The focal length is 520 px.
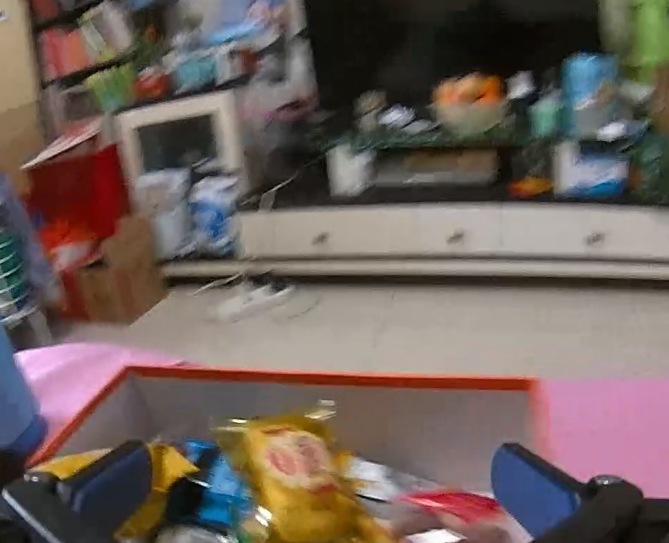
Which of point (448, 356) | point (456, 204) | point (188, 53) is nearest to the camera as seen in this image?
point (448, 356)

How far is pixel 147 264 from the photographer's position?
1.643 metres

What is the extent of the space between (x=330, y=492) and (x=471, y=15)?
1583mm

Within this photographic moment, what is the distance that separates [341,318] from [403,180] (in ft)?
1.485

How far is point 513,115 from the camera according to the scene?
142.0 centimetres

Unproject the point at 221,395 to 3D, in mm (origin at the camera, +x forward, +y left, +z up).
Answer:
(337, 75, -82)

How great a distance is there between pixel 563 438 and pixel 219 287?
4.762ft

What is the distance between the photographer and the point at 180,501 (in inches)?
10.36

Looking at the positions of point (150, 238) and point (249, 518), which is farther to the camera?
point (150, 238)

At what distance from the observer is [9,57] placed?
1.869 m

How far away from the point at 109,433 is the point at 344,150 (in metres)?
1.306

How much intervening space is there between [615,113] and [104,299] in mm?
1662

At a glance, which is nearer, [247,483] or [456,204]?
[247,483]

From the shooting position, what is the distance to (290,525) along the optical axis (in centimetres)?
21.5

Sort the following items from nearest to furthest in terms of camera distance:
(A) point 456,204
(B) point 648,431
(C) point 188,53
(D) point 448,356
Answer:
(B) point 648,431 → (D) point 448,356 → (A) point 456,204 → (C) point 188,53

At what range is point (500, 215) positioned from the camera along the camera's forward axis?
1.404 metres

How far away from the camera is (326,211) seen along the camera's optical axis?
153.7cm

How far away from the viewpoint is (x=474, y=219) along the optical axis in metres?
1.431

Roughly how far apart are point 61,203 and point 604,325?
1.815 meters

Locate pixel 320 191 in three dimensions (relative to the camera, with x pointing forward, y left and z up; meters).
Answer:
(1.602, 0.042, 0.245)

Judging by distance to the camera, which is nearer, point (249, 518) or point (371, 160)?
point (249, 518)

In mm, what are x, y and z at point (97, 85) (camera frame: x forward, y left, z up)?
(1884, 949, 776)

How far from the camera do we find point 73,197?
5.606 ft
